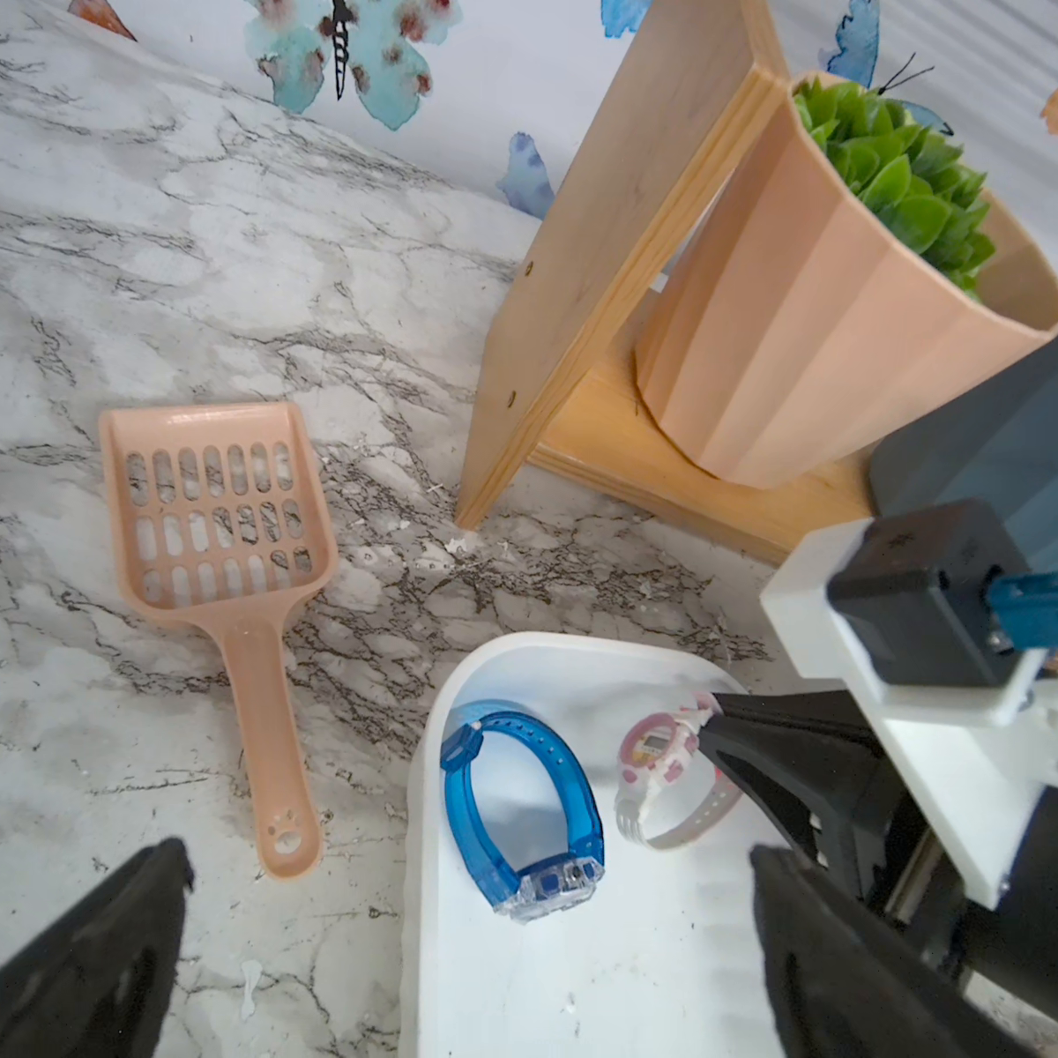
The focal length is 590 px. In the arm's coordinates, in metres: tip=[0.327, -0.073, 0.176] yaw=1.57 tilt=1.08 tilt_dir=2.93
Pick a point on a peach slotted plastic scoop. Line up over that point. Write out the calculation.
Peach slotted plastic scoop: pixel (215, 513)
Going straight down, the gripper lands at: (307, 915)
Offset right in the image ≈ -0.065 m
Offset up in the image ≈ 0.152 m
Image right, in the arm's axes = (cos(yaw), sin(yaw)) = (cos(1.57), sin(1.57)) = (0.001, 1.000)
Image up, in the arm's axes = (-sin(yaw), cos(yaw)) = (-1.000, 0.001)
Move = offset right × image right + offset up × image up = -0.065 × (0.001, 1.000) + 0.152 × (-1.000, 0.001) = (-0.152, -0.065) m
New position = tip + move = (0.327, -0.073) + (-0.152, -0.065) = (0.175, -0.138) m
Length of the move = √((-0.152)² + (-0.065)²) = 0.165 m
Lined up already (within 0.02 m)? 0.165 ≥ 0.02, so no
